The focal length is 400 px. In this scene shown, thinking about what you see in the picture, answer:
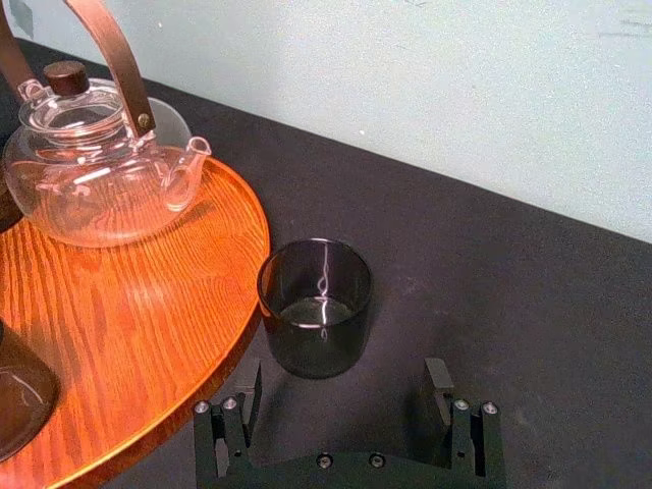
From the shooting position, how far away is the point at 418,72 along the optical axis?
352 mm

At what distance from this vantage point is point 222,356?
0.237 m

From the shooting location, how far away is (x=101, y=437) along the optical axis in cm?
21.8

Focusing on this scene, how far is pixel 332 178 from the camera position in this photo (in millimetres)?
390

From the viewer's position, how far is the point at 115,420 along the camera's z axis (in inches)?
8.83

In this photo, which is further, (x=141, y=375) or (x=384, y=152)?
(x=384, y=152)

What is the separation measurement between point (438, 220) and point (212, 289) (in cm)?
19.5

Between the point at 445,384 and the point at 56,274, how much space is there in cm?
29.3

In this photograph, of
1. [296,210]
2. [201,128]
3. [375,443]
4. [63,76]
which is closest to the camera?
[375,443]

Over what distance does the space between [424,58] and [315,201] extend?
154mm

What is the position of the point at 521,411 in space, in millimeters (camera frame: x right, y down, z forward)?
(111, 93, 230)

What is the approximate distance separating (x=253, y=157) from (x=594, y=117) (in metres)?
0.304

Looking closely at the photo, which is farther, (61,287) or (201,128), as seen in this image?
(201,128)

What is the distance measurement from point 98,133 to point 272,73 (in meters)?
0.222

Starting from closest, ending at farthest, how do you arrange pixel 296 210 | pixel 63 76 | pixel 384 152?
pixel 63 76 → pixel 296 210 → pixel 384 152

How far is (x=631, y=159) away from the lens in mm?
308

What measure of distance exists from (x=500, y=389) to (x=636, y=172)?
21.3 centimetres

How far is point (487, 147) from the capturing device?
361mm

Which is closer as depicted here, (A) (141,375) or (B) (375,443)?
(B) (375,443)

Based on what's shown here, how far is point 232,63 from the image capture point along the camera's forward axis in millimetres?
461

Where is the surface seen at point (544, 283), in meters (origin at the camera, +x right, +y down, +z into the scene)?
(0.161, 0.025, 0.297)

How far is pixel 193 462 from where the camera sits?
21.2cm

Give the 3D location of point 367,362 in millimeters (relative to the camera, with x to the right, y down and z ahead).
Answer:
(25, 70, 253)
